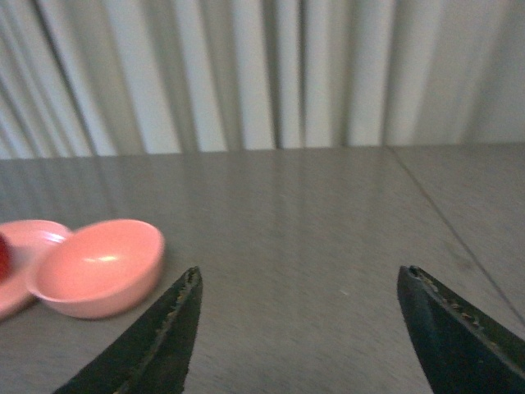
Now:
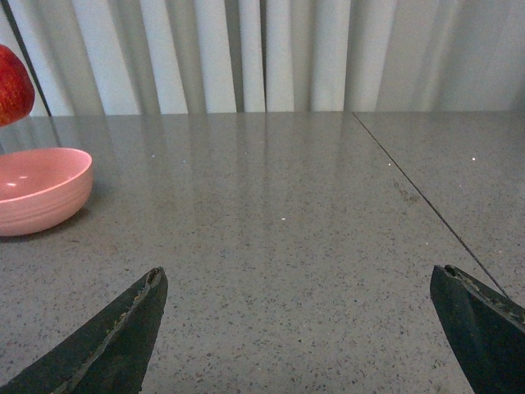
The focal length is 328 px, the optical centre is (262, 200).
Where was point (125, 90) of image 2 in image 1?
[166, 129]
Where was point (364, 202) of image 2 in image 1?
hidden
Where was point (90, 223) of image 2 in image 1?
hidden
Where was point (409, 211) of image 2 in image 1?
[466, 283]
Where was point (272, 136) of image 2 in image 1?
[315, 181]
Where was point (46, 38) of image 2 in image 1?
[91, 84]
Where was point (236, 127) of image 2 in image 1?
[277, 169]
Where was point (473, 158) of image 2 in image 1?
[523, 210]
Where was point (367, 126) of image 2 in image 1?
[407, 166]
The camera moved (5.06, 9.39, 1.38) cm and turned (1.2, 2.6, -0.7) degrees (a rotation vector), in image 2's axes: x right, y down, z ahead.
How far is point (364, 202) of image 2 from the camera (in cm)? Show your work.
In image 1: hidden, so can't triangulate
Depth by eye ~ 38.6 cm
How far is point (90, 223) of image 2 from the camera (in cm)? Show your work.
In image 1: hidden, so can't triangulate
Depth by eye ~ 35.1 cm
